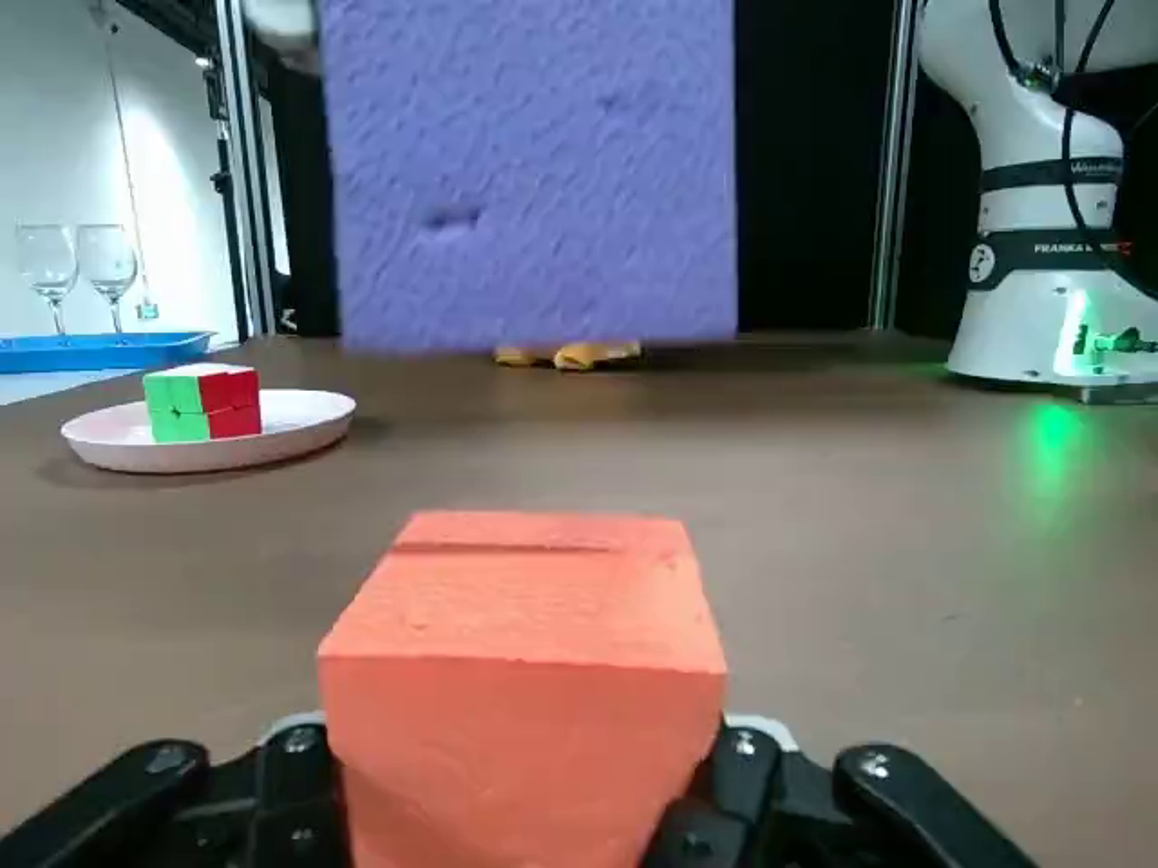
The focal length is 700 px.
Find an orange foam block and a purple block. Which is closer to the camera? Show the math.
Orange foam block: at (525, 669), depth: about 10.1 cm
Purple block: at (536, 149), depth: about 15.8 cm
Comparison: 10.1 < 15.8
Closer: orange foam block
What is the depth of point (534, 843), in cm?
10.9
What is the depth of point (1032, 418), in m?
0.555
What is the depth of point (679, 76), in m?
0.156
